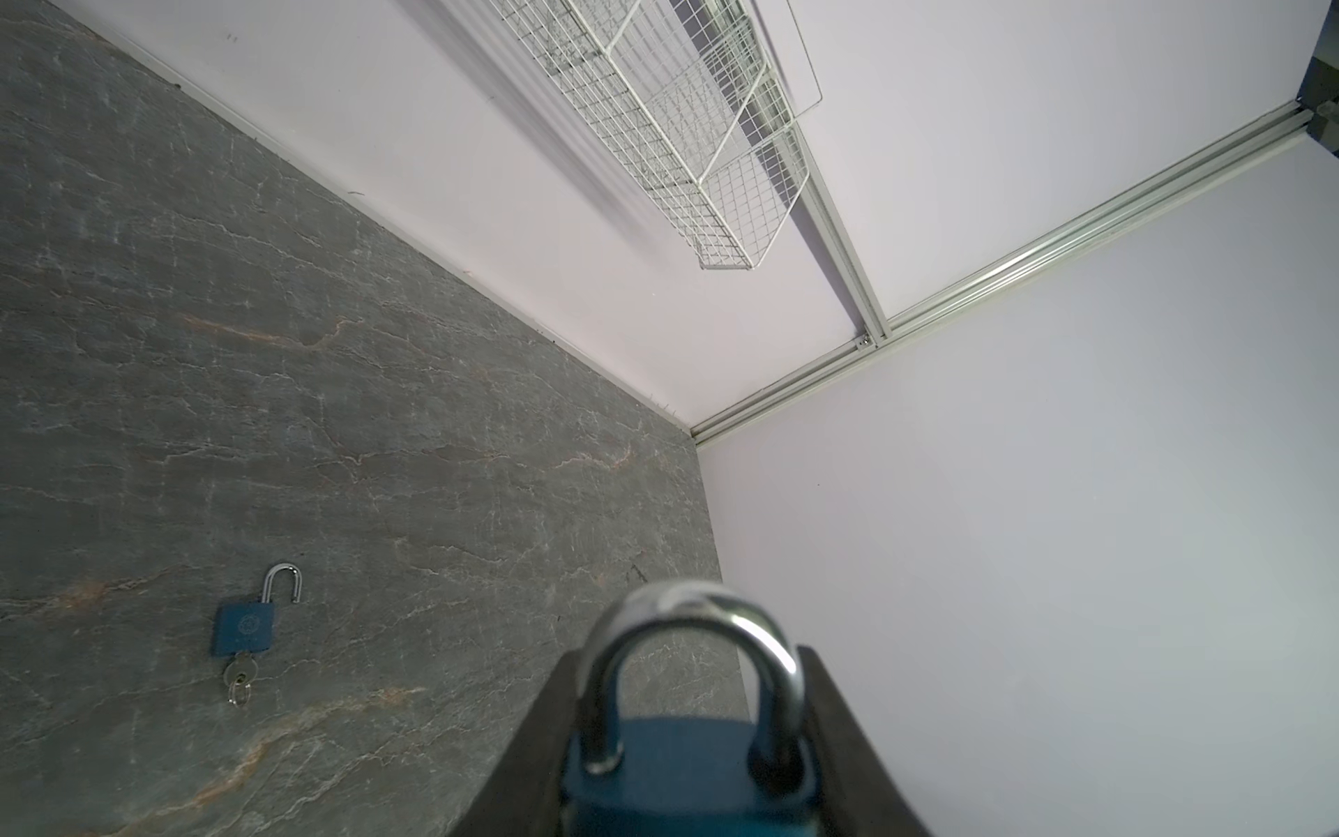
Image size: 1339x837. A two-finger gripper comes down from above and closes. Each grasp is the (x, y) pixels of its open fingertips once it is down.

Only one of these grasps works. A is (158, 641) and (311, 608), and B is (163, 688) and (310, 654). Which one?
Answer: A

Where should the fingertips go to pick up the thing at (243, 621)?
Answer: [[166, 636], [305, 627]]

